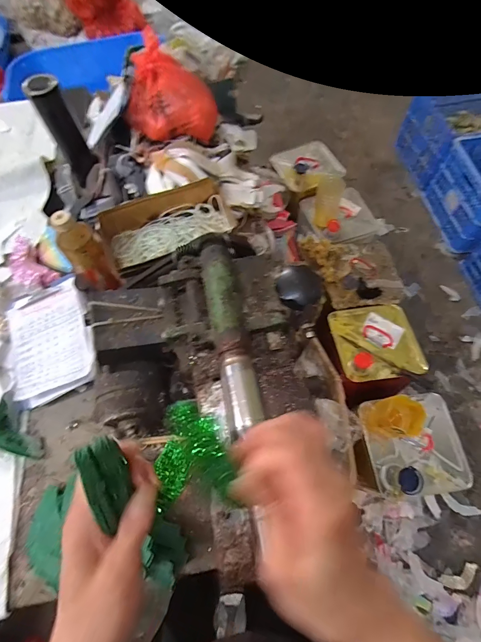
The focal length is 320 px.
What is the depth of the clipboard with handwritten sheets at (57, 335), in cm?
57.2
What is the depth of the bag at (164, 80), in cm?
71.8
